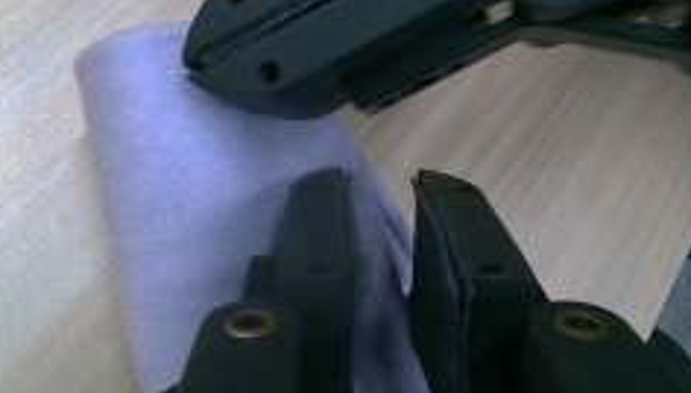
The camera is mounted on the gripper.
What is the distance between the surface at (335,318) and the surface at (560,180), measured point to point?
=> 0.11 m
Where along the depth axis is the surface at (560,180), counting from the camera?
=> 0.16 m
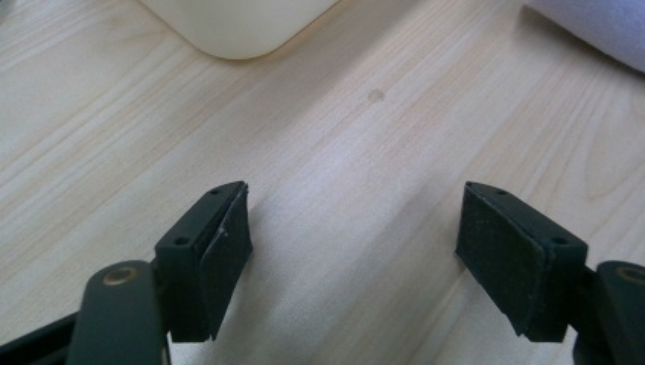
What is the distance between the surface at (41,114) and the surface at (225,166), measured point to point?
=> 0.07 m
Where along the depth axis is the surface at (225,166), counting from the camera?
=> 0.12 m
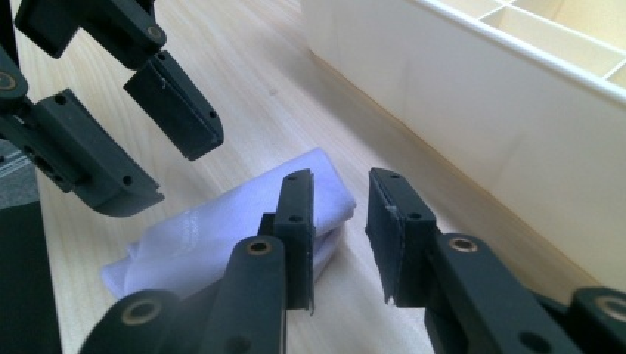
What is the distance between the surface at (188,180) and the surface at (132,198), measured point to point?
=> 0.08 m
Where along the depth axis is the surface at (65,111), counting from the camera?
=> 0.09 m
